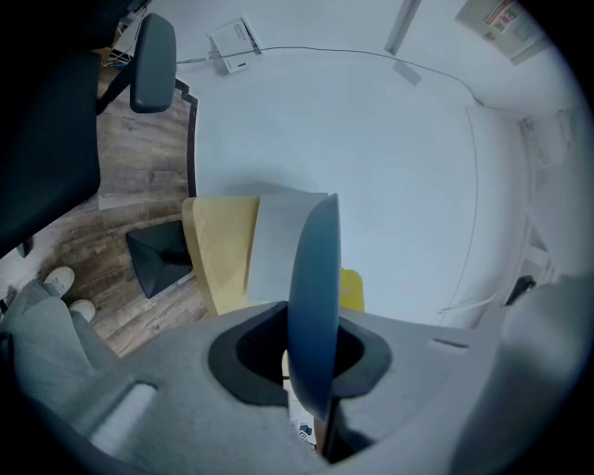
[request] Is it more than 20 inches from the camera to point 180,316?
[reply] yes
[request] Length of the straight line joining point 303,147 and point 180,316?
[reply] 54.9 inches
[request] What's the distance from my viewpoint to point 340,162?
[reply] 27.0 inches
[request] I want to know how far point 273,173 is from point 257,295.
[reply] 25.3 inches
